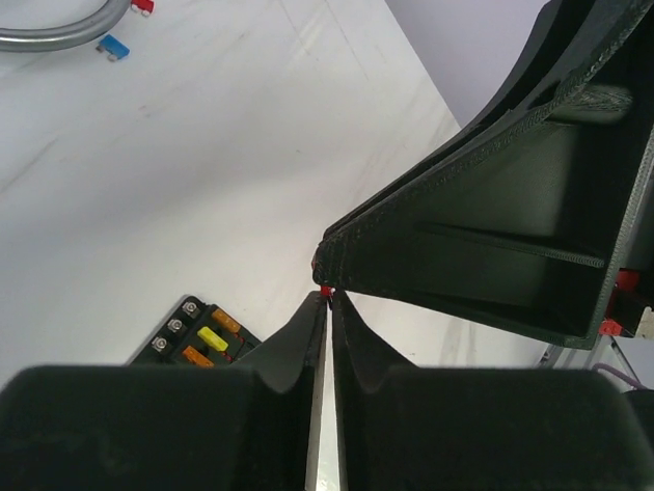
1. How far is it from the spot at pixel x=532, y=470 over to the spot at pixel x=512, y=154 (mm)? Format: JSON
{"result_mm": 97}
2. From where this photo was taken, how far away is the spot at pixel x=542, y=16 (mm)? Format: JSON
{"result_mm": 135}
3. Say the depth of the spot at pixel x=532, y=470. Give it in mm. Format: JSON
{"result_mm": 29}
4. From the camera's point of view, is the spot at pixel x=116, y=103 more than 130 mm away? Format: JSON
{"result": true}
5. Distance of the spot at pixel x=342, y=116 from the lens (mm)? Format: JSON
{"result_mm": 464}
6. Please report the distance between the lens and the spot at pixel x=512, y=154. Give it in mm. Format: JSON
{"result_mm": 109}
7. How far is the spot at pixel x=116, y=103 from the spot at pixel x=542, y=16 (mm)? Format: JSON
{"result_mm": 288}
